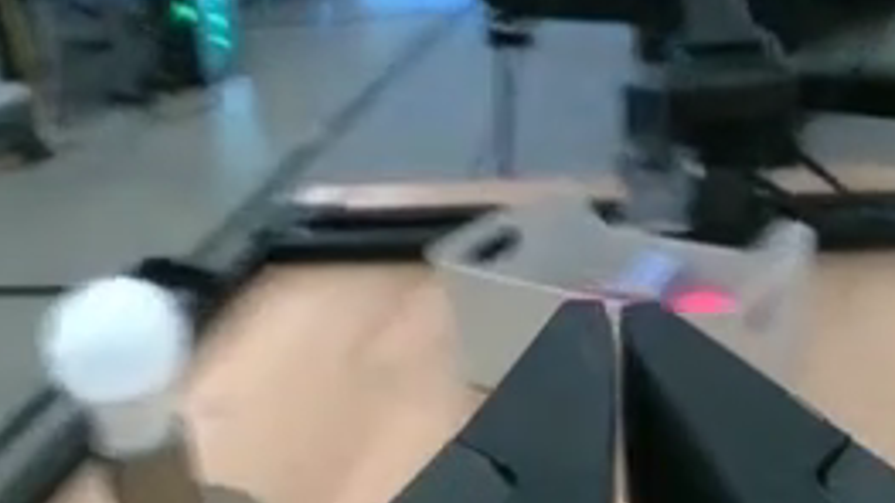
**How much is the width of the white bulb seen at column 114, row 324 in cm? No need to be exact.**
6 cm

